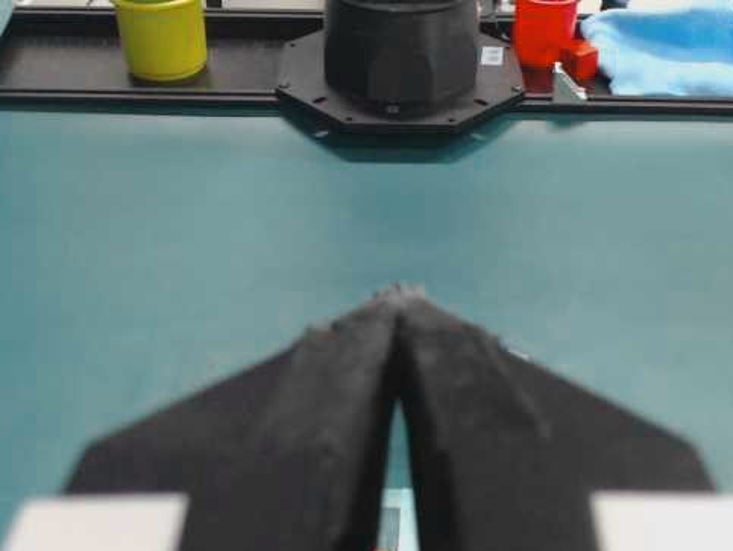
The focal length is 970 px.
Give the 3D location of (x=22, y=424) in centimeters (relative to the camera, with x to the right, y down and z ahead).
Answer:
(-18.5, 8.0, 52.1)

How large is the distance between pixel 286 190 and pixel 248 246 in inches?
3.42

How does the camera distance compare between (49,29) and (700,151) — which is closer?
(700,151)

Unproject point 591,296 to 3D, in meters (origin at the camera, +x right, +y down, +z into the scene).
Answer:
(0.147, 0.014, 0.629)

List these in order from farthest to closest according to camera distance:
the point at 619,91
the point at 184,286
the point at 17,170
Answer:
the point at 619,91
the point at 17,170
the point at 184,286

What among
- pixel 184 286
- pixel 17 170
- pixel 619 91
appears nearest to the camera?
pixel 184 286

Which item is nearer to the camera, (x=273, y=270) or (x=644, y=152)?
(x=273, y=270)

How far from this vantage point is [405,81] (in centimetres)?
81.6

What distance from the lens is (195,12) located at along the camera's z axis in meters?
0.910

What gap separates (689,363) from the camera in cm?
57.0

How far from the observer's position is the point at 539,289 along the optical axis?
0.636 metres

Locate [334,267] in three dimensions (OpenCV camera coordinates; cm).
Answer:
(-2.2, -0.5, 65.6)

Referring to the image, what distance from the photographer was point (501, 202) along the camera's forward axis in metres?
0.734

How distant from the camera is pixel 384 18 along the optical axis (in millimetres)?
787

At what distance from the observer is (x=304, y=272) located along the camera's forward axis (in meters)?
0.650

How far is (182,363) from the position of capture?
1.857 feet

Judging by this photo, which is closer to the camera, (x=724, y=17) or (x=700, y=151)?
(x=700, y=151)

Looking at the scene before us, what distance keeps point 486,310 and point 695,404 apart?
0.465 feet

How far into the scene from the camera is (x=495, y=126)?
0.855 meters

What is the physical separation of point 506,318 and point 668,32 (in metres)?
0.495

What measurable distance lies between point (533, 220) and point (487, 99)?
0.175 meters

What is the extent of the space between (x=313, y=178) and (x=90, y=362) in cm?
26.7

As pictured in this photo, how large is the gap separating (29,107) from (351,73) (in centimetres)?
29.7
